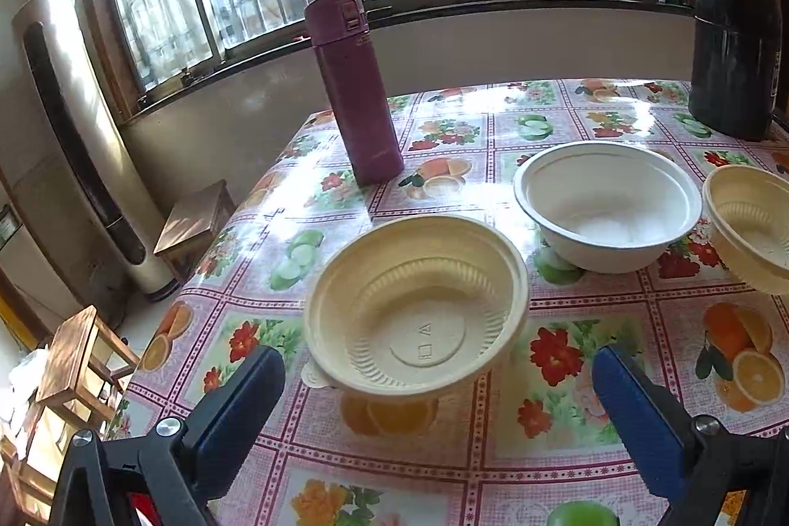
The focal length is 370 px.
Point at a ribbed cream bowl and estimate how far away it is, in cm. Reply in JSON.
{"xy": [417, 309], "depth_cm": 27.1}
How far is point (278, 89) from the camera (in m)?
1.254
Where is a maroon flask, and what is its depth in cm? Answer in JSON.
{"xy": [354, 89], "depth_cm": 35.8}
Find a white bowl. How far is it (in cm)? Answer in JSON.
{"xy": [609, 207], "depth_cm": 30.9}
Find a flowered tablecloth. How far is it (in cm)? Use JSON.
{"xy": [468, 450], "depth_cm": 18.5}
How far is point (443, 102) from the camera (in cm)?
57.9
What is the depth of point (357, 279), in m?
0.269
